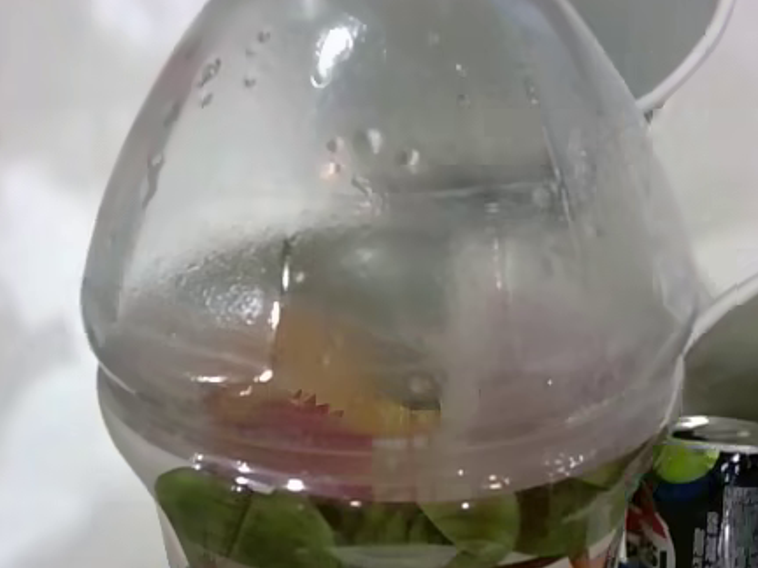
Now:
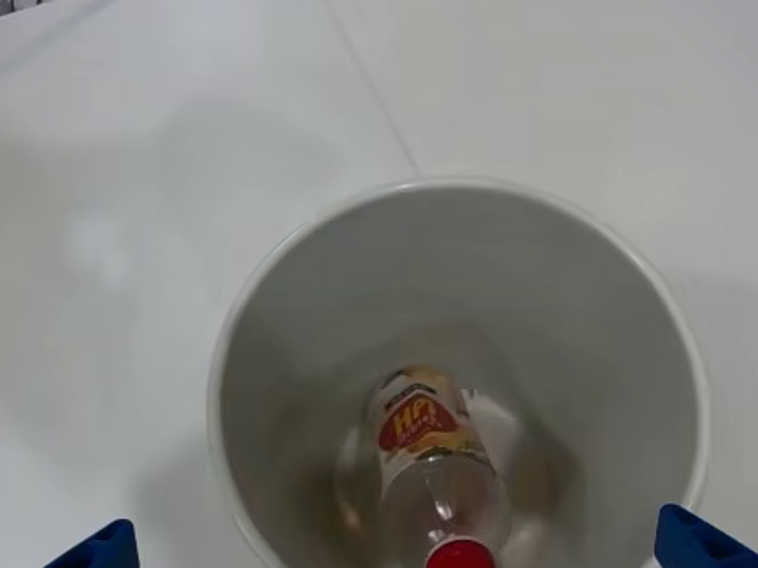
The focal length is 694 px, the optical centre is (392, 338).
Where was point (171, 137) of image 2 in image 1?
out of view
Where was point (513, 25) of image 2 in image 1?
out of view
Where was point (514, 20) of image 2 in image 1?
out of view
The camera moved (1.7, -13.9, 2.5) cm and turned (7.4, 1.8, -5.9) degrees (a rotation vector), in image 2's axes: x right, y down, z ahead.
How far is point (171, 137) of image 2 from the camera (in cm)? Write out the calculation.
In image 1: out of view, so can't triangulate
Depth by eye ≈ 62.4 cm
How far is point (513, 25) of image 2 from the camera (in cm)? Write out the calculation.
In image 1: out of view, so can't triangulate
Depth by eye ≈ 67.5 cm
